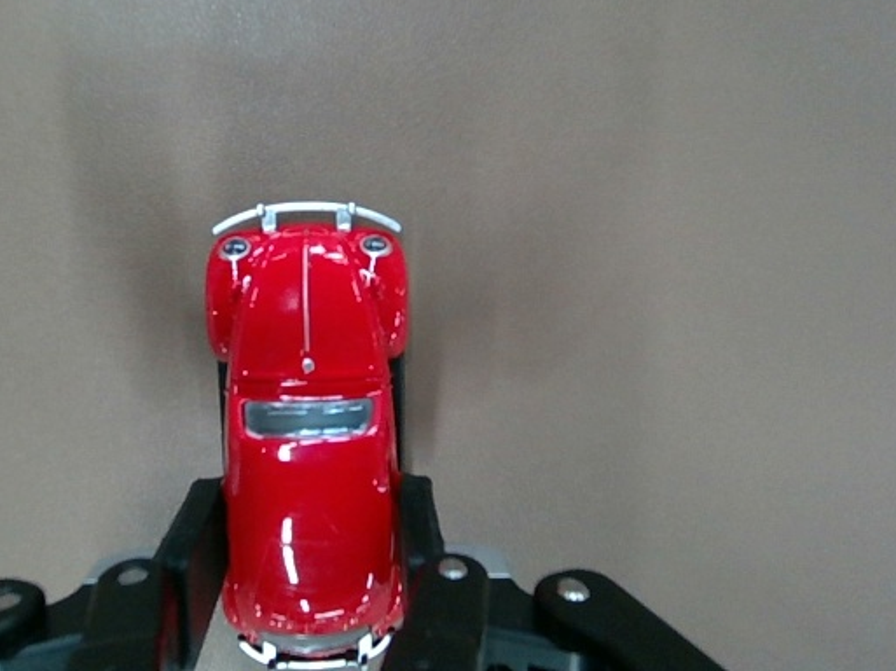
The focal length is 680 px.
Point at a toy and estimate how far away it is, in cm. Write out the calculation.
Pixel: (304, 296)
Edges: (224, 435), (397, 435)
Apparent size = 397 − 224 = 173 px
True size ≈ 3.6 cm
Depth = focal length × true size / apparent size = 680 × 3.6 / 173 = 14.2 cm
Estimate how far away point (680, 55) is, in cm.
16.3
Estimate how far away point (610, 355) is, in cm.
17.3
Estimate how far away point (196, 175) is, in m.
0.162
